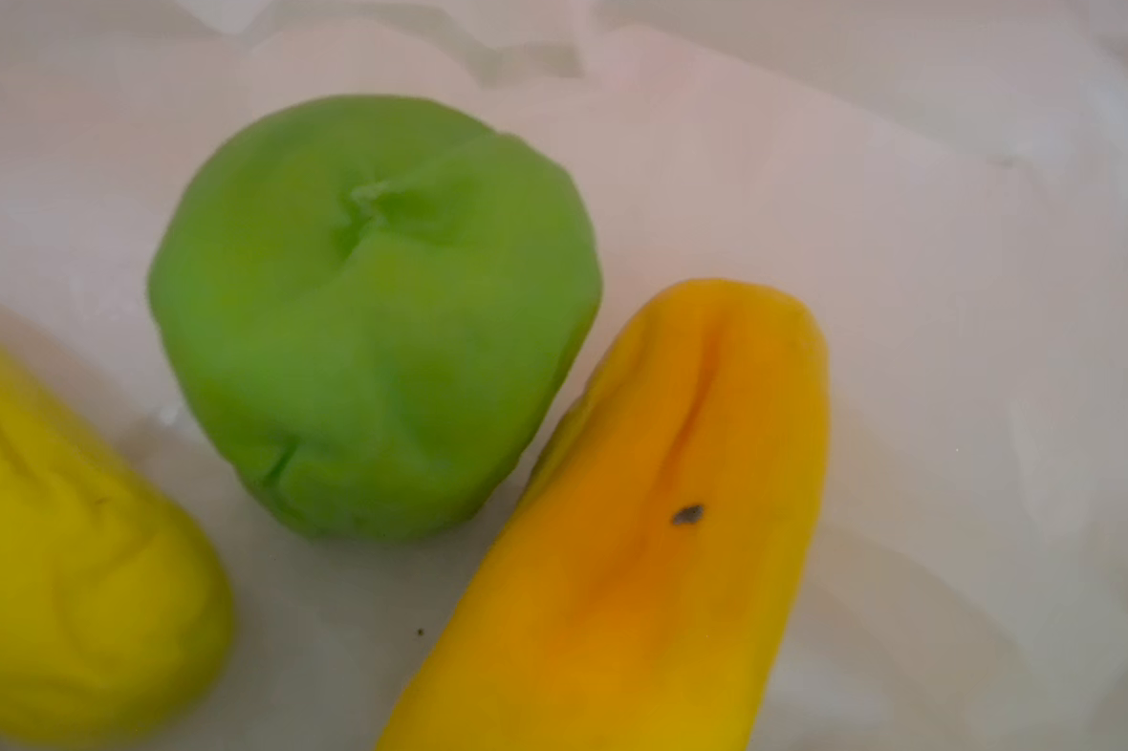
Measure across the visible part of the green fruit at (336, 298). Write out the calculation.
Real span ~ 6.4 cm
Endpoints: (173, 217), (548, 404)
Span in pixels = sqrt((548 - 173)**2 + (404 - 217)**2) = 419 px
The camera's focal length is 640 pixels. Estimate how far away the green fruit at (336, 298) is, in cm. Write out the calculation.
Depth = focal length * real span / span in pixels = 640 * 6.4 / 419 = 9.8 cm
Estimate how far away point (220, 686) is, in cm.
12.5
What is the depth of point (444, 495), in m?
0.109
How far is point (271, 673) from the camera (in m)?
0.127
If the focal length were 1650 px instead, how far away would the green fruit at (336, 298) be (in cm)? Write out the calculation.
Depth = focal length * real span / span in pixels = 1650 * 6.4 / 419 = 25.2 cm
